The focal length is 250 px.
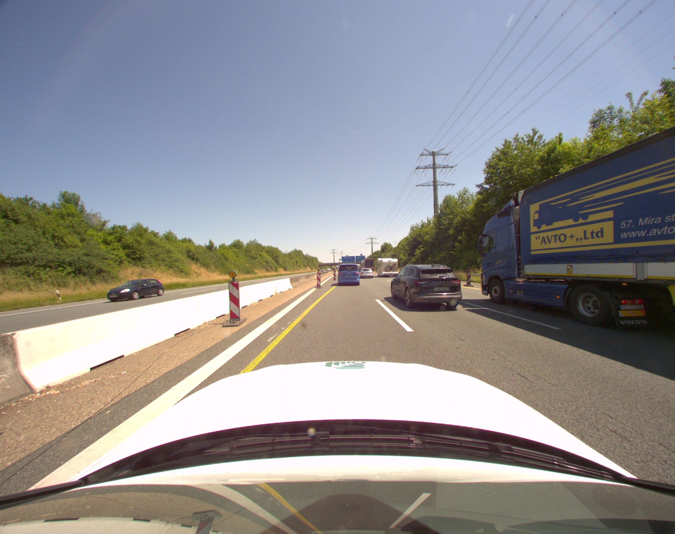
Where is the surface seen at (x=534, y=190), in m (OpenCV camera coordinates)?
(6.06, -2.33, 7.96)

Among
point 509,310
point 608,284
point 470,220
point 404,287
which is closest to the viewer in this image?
point 608,284

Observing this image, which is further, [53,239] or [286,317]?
[53,239]

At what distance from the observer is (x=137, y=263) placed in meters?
34.6

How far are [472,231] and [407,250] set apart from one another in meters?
37.0

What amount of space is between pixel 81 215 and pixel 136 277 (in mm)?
14760

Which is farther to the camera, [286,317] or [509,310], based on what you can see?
[509,310]

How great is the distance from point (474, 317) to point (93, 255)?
35.8m

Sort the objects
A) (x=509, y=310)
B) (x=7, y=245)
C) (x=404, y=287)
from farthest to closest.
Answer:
(x=7, y=245) > (x=404, y=287) > (x=509, y=310)

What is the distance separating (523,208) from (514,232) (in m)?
0.83

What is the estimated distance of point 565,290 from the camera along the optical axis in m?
6.97

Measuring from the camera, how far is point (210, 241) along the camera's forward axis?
2281 inches

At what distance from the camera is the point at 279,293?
50.3 feet

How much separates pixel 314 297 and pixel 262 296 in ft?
8.53

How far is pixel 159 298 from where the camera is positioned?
18.4 meters

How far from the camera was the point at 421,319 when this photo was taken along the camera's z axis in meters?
7.14

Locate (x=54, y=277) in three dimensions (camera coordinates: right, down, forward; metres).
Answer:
(-25.08, 1.05, 22.00)

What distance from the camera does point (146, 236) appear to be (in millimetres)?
39613

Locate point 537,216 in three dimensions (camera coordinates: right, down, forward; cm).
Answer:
(611, -152, 788)

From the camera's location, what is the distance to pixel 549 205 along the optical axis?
24.5 ft

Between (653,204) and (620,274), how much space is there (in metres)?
1.52

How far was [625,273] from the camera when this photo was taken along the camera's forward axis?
17.9 feet

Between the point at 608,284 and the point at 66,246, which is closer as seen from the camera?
the point at 608,284
